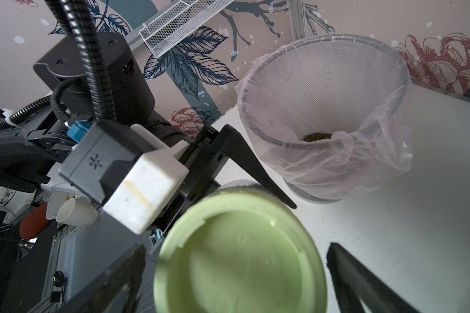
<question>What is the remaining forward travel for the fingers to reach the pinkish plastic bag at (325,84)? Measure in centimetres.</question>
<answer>35.0cm</answer>
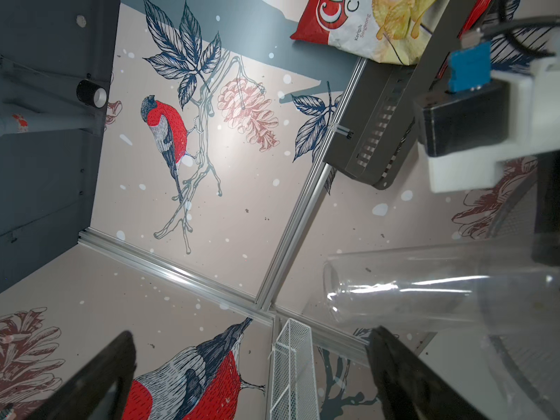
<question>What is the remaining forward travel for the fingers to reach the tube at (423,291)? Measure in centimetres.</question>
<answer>5.1cm</answer>
